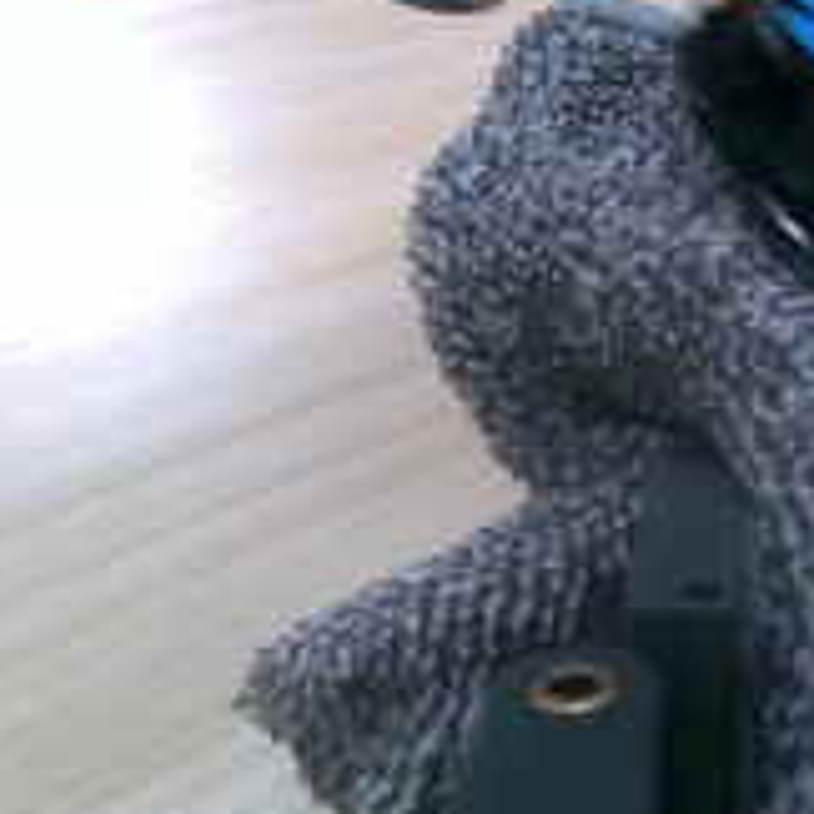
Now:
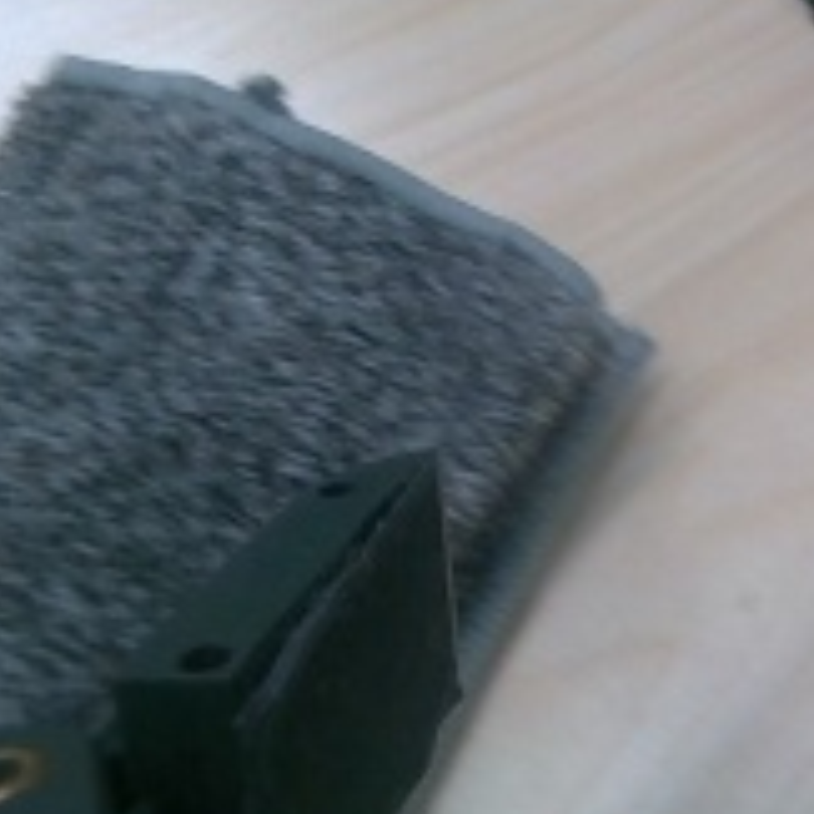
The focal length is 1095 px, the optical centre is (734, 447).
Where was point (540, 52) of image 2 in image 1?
hidden
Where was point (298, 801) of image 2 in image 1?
on the gripper
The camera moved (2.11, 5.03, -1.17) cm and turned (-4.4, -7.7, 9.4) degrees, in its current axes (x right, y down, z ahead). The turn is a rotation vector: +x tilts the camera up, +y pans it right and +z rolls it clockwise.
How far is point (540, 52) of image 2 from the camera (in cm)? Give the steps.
In image 1: hidden, so can't triangulate
Depth by eye ≈ 27.1 cm
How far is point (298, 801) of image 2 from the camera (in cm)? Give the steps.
In image 1: it moves with the camera, so can't triangulate
Depth by eye ≈ 7.4 cm
